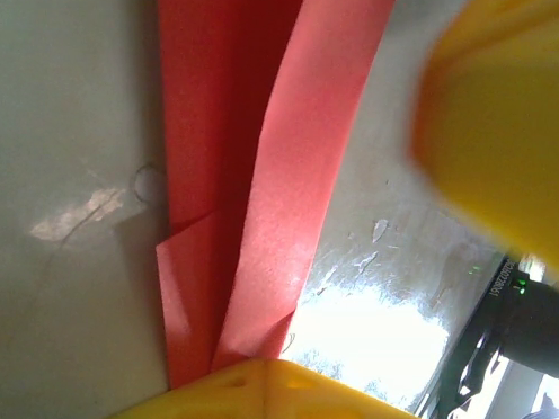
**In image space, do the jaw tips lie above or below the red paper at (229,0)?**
Below.

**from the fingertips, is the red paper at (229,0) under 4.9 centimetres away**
No.

